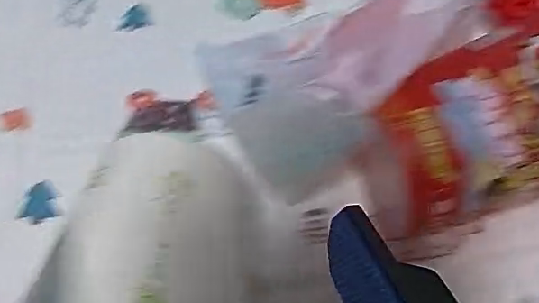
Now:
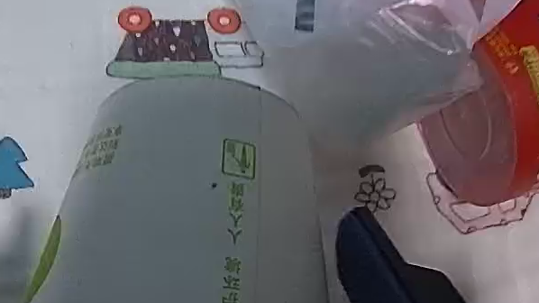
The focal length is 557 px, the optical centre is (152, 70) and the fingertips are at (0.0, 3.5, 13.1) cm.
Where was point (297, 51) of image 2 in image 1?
[241, 119]
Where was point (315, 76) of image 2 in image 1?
[254, 137]
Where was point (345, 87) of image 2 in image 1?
[277, 145]
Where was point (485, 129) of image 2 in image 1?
[391, 174]
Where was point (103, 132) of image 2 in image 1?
[94, 169]
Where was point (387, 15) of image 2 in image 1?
[301, 90]
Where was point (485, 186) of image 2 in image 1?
[391, 223]
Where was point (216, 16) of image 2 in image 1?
[204, 97]
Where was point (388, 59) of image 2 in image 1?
[303, 122]
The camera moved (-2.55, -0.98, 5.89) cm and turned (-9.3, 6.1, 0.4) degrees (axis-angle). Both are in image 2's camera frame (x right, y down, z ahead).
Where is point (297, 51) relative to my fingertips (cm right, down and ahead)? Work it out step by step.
Same point in image 1: (241, 119)
Lens distortion: small
With the camera's turn undone = (241, 119) rotated by (9.3, -6.1, -0.4) degrees = (181, 28)
Disparity in x = 181 - 297 = -116 px
Pixels from centre = 181 - 152 = 29 px
Depth = (focal length * move right - pixels from centre * move ahead) / disparity = (557 * (-2.55) - 29 * 5.89) / (-116) = (-1420.35 - 170.81) / (-116) = -1591.16 / (-116) = 13.7 cm
Right of the camera = (x - centre x) * depth / focal length = (297 - 152) * 13.7 / 557 = 3.6 cm
Down from the camera = (y - centre y) * depth / focal length = (51 - 70) * 13.7 / 557 = -0.5 cm
From the fingertips = (right, down, depth) - fingertips = (3.6, -0.5, 13.7) - (0.0, 3.5, 13.1) = (3.6, -4.0, 0.6) cm
Is that point where the fingertips would close? no
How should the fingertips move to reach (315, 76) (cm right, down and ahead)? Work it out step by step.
Same point in image 1: (254, 137)
Lens distortion: small
With the camera's turn undone = (254, 137) rotated by (9.3, -6.1, -0.4) degrees = (193, 45)
Disparity in x = 193 - 315 = -122 px
Pixels from centre = 193 - 152 = 41 px
Depth = (focal length * move right - pixels from centre * move ahead) / disparity = (557 * (-2.55) - 41 * 5.89) / (-122) = (-1420.35 - 241.49) / (-122) = -1661.84 / (-122) = 13.6 cm
Right of the camera = (x - centre x) * depth / focal length = (315 - 152) * 13.6 / 557 = 4.0 cm
Down from the camera = (y - centre y) * depth / focal length = (76 - 70) * 13.6 / 557 = 0.1 cm
From the fingertips = (right, down, depth) - fingertips = (4.0, 0.1, 13.6) - (0.0, 3.5, 13.1) = (4.0, -3.4, 0.5) cm
Is that point where the fingertips would close? no
